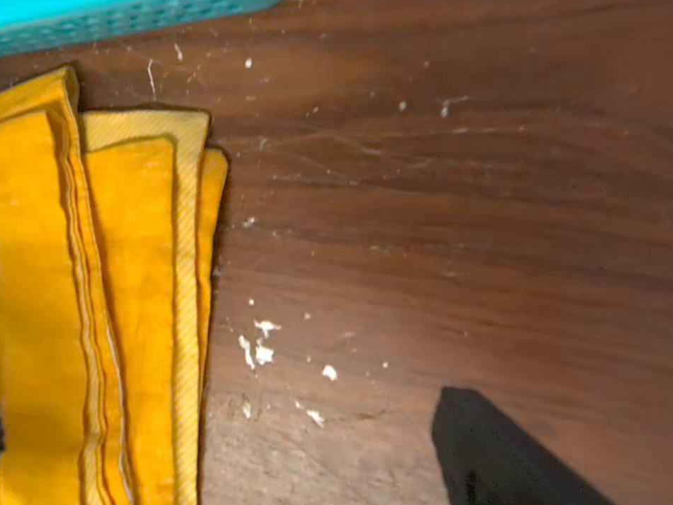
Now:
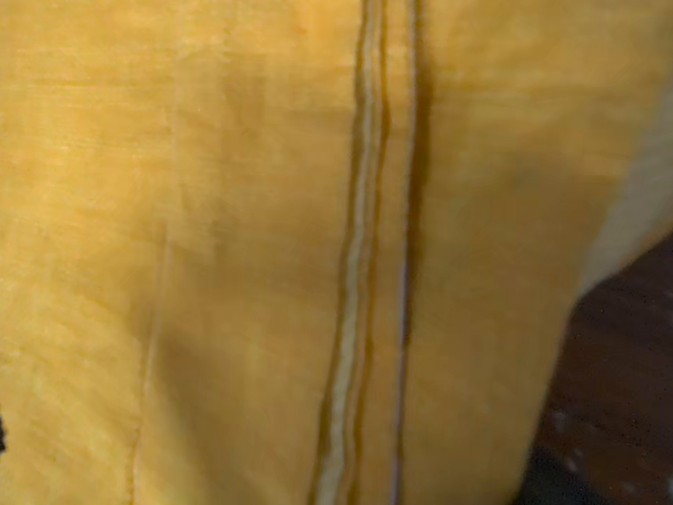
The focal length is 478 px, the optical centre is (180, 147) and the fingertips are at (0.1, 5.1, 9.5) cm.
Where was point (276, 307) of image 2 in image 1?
[57, 370]
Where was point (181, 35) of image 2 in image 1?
out of view
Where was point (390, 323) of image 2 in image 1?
[112, 360]
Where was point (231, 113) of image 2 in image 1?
[20, 275]
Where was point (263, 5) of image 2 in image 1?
[26, 218]
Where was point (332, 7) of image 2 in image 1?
[54, 216]
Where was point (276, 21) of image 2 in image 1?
[33, 225]
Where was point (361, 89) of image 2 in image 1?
[72, 253]
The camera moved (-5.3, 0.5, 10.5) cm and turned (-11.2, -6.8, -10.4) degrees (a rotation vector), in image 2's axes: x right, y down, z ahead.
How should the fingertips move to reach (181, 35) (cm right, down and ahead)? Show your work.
Match in image 1: out of view, so can't triangulate
Estimated depth ≈ 11.5 cm
Right of the camera ≈ 0.0 cm
Down from the camera ≈ -2.5 cm
From the fingertips = (right, down, depth) - fingertips = (0.0, -2.5, 11.5) - (0.1, 5.1, 9.5) = (-0.1, -7.6, 2.0) cm
Between the fingers? no
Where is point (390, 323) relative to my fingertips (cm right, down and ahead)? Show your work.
Match in image 1: (112, 360)
Lens distortion: small
Corrected for the turn = (112, 360) rotated by (11.2, 6.8, 10.4) degrees = (145, 245)
Shift in x = 145 - 390 = -245 px
Pixels from centre = 145 - 180 = -35 px
Depth = (focal length · move right - pixels from centre · move ahead) / shift = (478 · (-5.3) - (-35) · 10.5) / (-245) = (-2533.4 - (-367.5)) / (-245) = -2165.9 / (-245) = 8.8 cm
Right of the camera ≈ 3.9 cm
Down from the camera ≈ 3.0 cm
From the fingertips = (right, down, depth) - fingertips = (3.9, 3.0, 8.8) - (0.1, 5.1, 9.5) = (3.8, -2.1, -0.7) cm
Between the fingers? no
